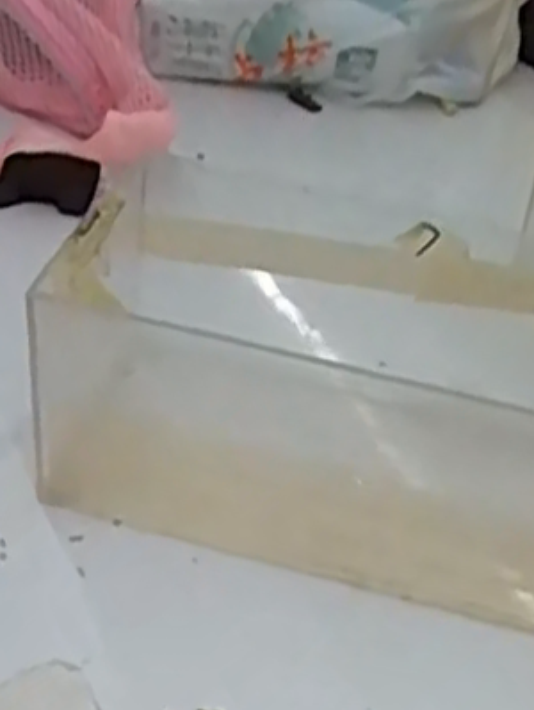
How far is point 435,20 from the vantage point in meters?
0.561

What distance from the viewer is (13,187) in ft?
1.494

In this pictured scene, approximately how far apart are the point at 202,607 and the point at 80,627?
0.105 ft

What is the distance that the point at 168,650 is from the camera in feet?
0.962

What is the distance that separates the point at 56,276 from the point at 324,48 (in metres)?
0.295

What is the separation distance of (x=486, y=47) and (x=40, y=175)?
0.828 ft

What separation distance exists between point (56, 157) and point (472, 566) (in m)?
0.227

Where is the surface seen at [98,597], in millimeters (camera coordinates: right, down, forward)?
(-45, 64, 307)

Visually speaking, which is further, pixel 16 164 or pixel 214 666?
pixel 16 164

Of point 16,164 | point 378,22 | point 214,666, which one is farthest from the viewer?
point 378,22

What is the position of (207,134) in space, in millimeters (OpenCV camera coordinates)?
(-30, -111, 589)

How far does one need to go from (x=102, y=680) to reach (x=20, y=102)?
32.1 cm

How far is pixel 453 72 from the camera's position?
0.575m

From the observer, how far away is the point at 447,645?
0.306 metres

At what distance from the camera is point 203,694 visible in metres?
0.283

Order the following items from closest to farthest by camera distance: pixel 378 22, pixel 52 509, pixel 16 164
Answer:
pixel 52 509
pixel 16 164
pixel 378 22

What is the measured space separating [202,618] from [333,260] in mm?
119

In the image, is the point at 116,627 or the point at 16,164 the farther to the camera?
the point at 16,164

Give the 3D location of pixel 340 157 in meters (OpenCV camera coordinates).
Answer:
(0.037, -0.099, 0.588)

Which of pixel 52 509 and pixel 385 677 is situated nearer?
pixel 385 677

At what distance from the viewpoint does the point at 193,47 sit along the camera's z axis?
0.559m

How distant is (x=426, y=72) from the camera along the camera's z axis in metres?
0.572

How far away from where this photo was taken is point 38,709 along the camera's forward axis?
10.82 inches
